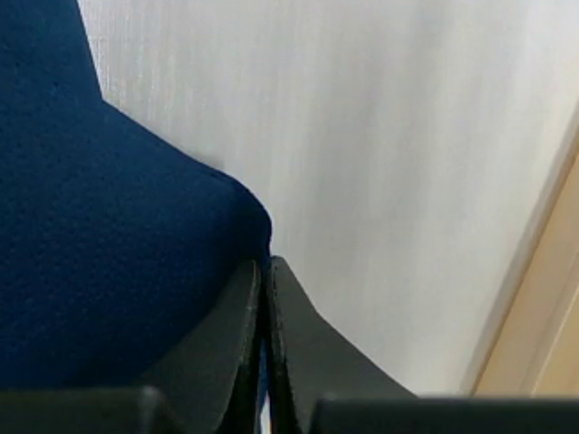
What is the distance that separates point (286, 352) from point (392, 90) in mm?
101

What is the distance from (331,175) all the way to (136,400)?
142mm

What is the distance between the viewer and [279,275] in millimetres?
141

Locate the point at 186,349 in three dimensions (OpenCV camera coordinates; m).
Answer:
(-0.015, 0.019, 0.099)

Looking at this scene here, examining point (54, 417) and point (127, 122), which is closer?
point (54, 417)

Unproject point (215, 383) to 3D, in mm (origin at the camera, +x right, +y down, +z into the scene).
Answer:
(-9, 20, 87)

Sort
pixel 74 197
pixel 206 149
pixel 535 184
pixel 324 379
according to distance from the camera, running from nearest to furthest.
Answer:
pixel 324 379
pixel 74 197
pixel 206 149
pixel 535 184

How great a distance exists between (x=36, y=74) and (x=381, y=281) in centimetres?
12.1

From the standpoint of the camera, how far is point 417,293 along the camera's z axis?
21.9 centimetres

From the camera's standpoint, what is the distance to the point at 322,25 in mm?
158

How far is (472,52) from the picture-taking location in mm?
199

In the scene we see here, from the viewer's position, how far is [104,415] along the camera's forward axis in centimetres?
3.5

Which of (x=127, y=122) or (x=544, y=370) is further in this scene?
(x=544, y=370)

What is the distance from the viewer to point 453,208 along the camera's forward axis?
0.217 m

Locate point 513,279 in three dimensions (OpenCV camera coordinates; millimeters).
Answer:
(82, 23, 258)

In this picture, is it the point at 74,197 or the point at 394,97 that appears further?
the point at 394,97

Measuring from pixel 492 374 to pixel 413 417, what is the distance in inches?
9.53

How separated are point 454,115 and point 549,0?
0.172ft

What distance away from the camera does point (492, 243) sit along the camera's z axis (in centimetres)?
24.1

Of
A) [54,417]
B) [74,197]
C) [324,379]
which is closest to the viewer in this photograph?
[54,417]

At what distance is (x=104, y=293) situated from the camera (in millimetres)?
130

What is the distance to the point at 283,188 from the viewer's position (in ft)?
0.543

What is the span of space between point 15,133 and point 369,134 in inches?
3.70
